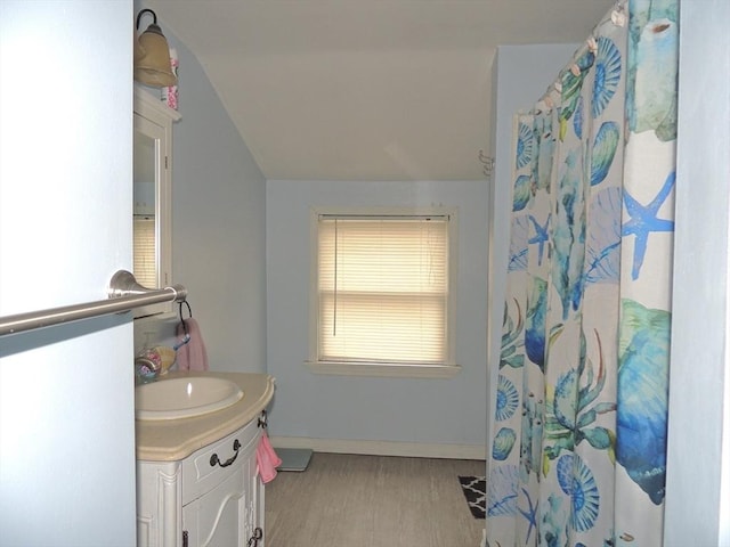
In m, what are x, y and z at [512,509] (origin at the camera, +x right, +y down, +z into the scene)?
(0.61, 0.97, 2.05)

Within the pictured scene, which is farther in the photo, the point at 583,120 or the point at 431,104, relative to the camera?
the point at 431,104

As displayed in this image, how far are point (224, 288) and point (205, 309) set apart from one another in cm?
26

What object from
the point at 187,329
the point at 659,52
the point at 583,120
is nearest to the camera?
the point at 659,52

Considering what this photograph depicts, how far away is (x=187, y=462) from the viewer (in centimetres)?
133

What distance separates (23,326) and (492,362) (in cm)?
212

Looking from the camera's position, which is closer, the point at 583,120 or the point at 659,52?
the point at 659,52

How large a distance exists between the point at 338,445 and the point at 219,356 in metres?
1.29

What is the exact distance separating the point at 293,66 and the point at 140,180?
1.09m

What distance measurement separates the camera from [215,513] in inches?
57.6

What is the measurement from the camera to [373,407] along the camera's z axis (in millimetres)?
3557

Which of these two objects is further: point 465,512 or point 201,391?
point 465,512

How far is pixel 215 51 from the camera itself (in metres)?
2.43

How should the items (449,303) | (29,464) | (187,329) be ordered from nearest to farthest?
(29,464) < (187,329) < (449,303)

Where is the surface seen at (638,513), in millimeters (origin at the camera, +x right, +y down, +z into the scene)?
(518, 456, 944)

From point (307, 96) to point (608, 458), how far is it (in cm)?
228

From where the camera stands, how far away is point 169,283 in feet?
6.77

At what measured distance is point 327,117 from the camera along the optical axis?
288 centimetres

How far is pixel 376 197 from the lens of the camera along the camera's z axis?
3.51 m

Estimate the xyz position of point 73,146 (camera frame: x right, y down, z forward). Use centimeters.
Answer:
(-34, -15, 57)

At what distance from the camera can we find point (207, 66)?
8.41 feet

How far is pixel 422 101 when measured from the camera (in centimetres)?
272

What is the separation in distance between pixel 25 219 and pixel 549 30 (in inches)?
86.7
